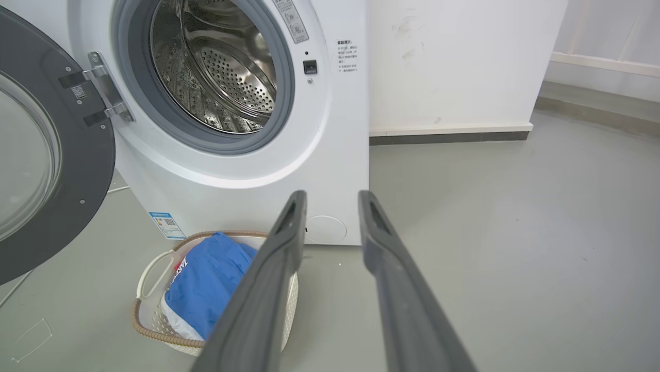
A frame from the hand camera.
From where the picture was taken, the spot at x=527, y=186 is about 85.1 cm away.
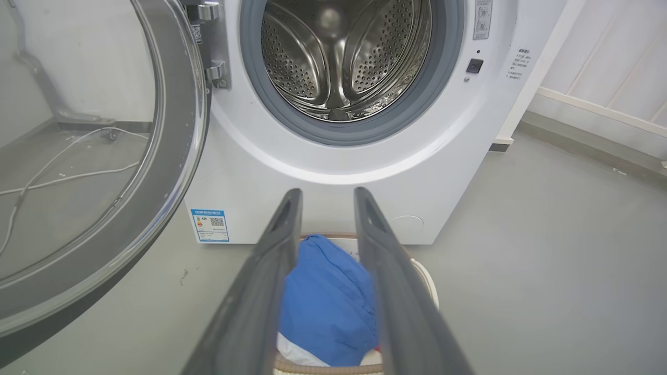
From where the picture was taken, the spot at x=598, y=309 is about 63.2 cm away.
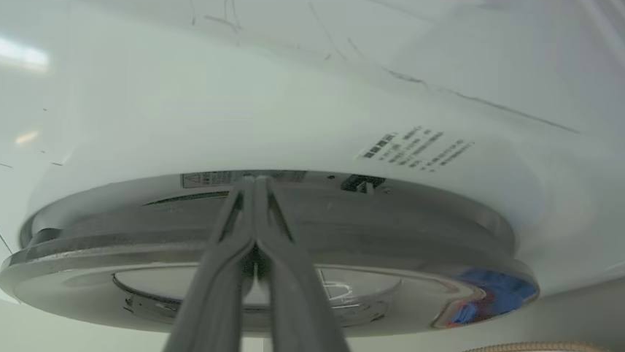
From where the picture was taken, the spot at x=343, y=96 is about 16.0 cm away.
